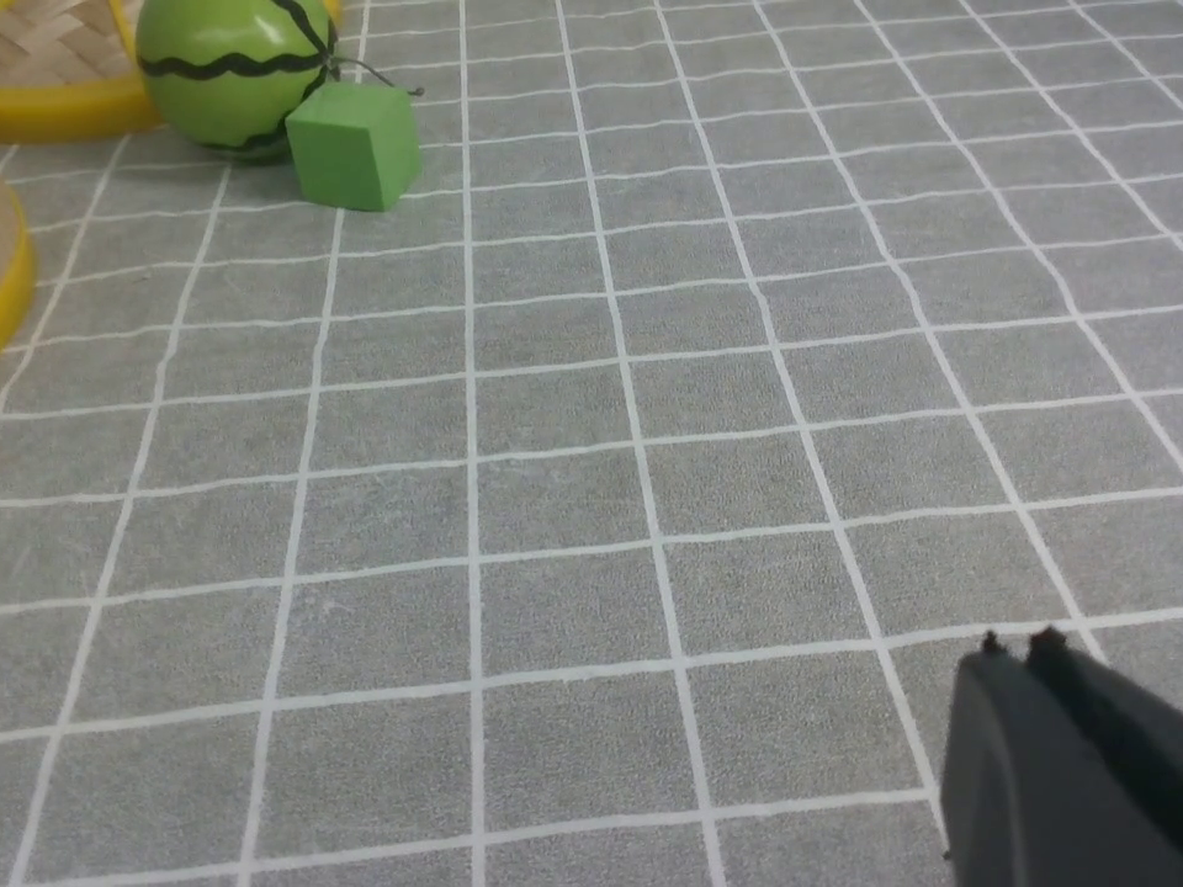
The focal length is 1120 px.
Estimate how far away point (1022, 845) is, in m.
0.082
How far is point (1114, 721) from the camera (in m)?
0.094
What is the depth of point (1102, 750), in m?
0.091
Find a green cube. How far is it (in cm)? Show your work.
Position in the image: (354, 145)
Endpoints: (353, 81), (353, 210)
Apparent size = 210 - 81 = 129 px
True size ≈ 4.7 cm
Depth = focal length × true size / apparent size = 1120 × 4.7 / 129 = 40.8 cm
